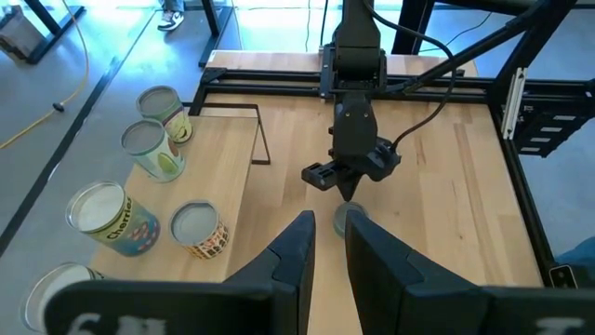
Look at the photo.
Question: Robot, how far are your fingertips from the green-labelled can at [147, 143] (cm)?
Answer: 40.2

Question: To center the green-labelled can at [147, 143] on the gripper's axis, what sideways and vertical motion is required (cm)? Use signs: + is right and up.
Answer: [-23.3, -5.6]

